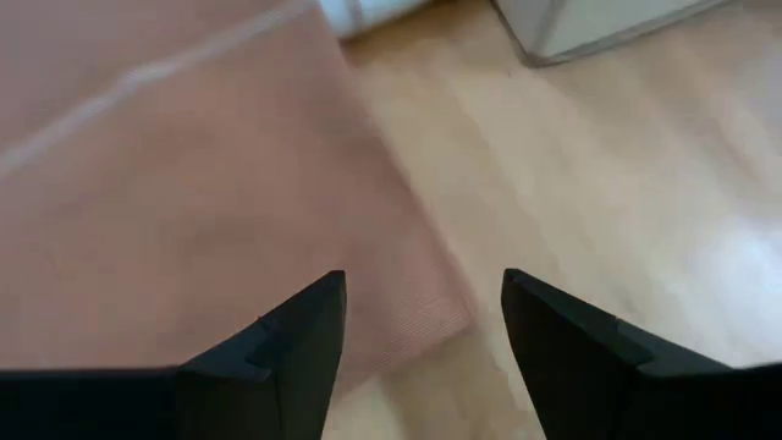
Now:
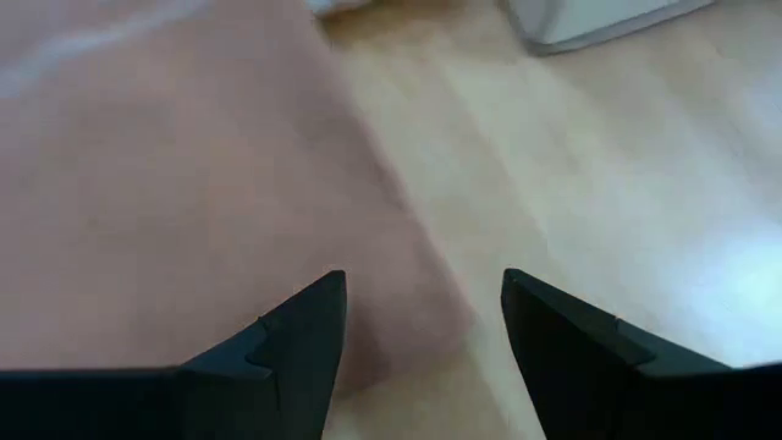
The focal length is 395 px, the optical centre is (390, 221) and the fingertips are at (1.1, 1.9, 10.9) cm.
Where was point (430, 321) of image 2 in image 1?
[439, 311]
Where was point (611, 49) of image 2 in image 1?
[603, 59]
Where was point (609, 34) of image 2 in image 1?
[601, 46]
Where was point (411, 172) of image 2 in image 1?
[421, 175]
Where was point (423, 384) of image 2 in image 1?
[438, 362]
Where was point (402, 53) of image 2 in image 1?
[411, 68]
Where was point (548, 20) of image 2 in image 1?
[543, 35]
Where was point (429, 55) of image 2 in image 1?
[435, 70]
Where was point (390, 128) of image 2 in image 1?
[402, 137]
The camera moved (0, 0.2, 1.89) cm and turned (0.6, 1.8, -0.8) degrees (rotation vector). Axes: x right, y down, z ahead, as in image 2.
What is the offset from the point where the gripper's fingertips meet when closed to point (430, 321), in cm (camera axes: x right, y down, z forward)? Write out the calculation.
Same point in image 1: (439, 311)
Lens distortion: small
Corrected for the turn = (439, 311) rotated by (-0.6, -1.8, 0.8) degrees = (425, 316)
Shift in x = 425 − 430 = -5 px, too small to triangulate
Depth ≈ 13.3 cm
Right of the camera = (x − centre x) × depth ÷ focal length = (430 − 390) × 13.3 ÷ 395 = 1.3 cm
Down from the camera = (y − centre y) × depth ÷ focal length = (321 − 221) × 13.3 ÷ 395 = 3.4 cm
Offset = (right, down, depth) − fingertips = (1.3, 3.4, 13.3) − (1.1, 1.9, 10.9) = (0.2, 1.5, 2.4) cm
Between the fingers? no
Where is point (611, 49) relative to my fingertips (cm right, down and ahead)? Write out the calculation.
Same point in image 1: (603, 59)
Lens distortion: small
Corrected for the turn = (603, 59) rotated by (-0.6, -1.8, 0.8) degrees = (589, 69)
Shift in x = 589 − 611 = -22 px
Pixels from centre = 589 − 390 = 199 px
Depth = (focal length × move right − pixels from centre × move ahead) ÷ shift = (395 × 0 − 199 × 1.89) ÷ (-22) = (0 − 376.11) ÷ (-22) = -376.11 ÷ (-22) = 17.1 cm
Right of the camera = (x − centre x) × depth ÷ focal length = (611 − 390) × 17.1 ÷ 395 = 9.6 cm
Down from the camera = (y − centre y) × depth ÷ focal length = (49 − 221) × 17.1 ÷ 395 = -7.4 cm
Offset = (right, down, depth) − fingertips = (9.6, -7.4, 17.1) − (1.1, 1.9, 10.9) = (8.5, -9.3, 6.2) cm
Between the fingers? no
